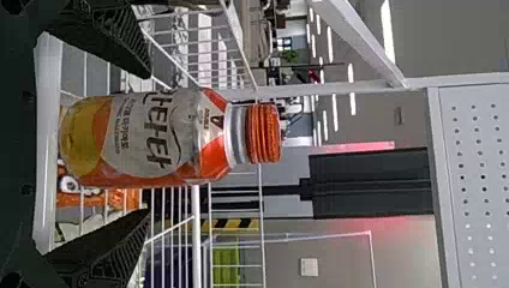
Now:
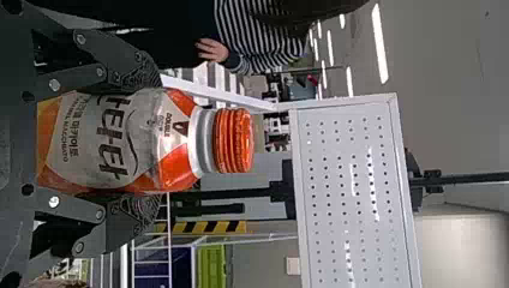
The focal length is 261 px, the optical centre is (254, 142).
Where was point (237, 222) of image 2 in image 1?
[249, 221]
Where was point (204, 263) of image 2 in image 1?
[216, 264]
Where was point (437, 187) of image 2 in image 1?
hidden
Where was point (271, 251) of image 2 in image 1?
[285, 251]
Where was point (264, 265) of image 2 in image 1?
[277, 266]
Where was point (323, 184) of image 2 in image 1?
[479, 186]
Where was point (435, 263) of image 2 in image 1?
hidden
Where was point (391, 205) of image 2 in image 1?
out of view
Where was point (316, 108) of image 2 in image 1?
[465, 86]
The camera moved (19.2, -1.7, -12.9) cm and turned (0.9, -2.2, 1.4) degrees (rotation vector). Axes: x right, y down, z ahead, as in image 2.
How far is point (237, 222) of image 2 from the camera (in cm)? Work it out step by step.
Match in image 1: (249, 221)
Lens distortion: small
Without the rotation = (249, 221) rotated by (-0.9, 2.2, -1.4) degrees = (261, 225)
Parallax in x = 261 - 237 = 24 px
Pixels from centre = 261 - 254 = 7 px
Depth = (focal length · move right - pixels from centre · move ahead) / parallax = (261 · 19.2 - 7 · (-12.9)) / 24 = (5011.2 - (-90.3)) / 24 = 5101.5 / 24 = 212.6 cm
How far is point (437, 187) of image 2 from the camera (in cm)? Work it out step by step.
Match in image 1: hidden, so can't triangulate
Depth by eye ≈ 125.0 cm
